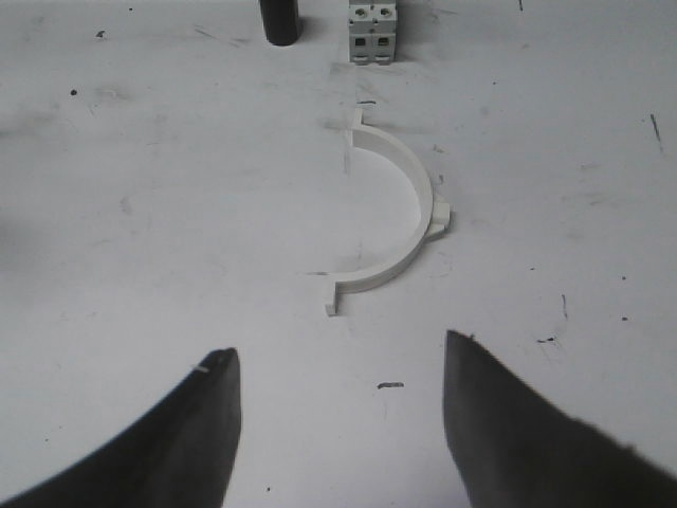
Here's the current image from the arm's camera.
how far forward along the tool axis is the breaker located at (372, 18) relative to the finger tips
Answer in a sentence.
Along the tool axis, the breaker located at (372, 18) sits beyond the tool tip by 320 mm.

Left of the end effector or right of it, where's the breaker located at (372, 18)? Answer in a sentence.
The breaker located at (372, 18) is positioned to the gripper's right.

